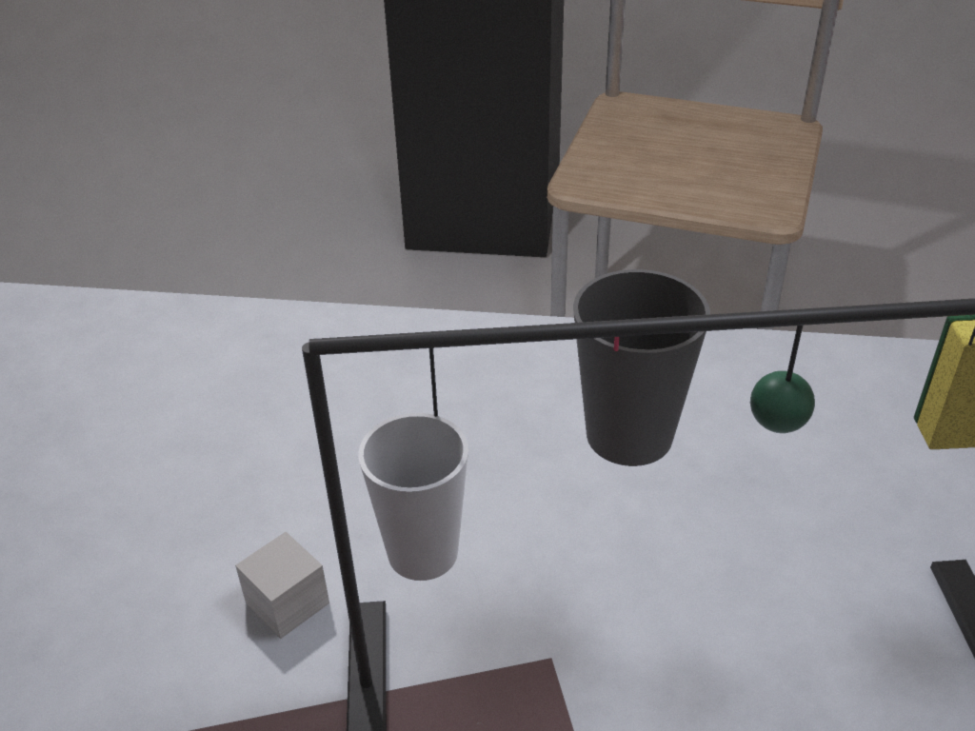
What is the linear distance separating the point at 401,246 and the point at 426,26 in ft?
1.845

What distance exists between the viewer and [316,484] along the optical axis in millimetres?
1028

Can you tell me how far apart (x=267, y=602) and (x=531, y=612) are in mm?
222

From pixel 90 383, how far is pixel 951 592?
0.873 meters

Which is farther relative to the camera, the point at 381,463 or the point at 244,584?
the point at 244,584

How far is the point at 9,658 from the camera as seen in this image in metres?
0.885

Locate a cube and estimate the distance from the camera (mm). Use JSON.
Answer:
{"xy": [283, 584], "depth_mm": 873}

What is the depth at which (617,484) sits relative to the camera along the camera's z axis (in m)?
1.019

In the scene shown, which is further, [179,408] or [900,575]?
[179,408]

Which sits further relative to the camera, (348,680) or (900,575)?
(900,575)

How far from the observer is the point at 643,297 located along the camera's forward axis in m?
0.704

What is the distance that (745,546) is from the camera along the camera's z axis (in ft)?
3.147

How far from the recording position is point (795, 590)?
3.023 ft

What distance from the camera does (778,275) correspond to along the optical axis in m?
1.797

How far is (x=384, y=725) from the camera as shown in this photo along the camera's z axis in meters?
0.817

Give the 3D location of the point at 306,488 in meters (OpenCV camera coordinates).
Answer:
(-0.174, 0.119, 1.024)

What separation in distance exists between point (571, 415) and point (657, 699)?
0.331m

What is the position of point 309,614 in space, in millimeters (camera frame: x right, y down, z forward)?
(-151, 212, 908)

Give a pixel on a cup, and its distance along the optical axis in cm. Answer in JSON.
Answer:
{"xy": [632, 379], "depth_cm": 65.1}
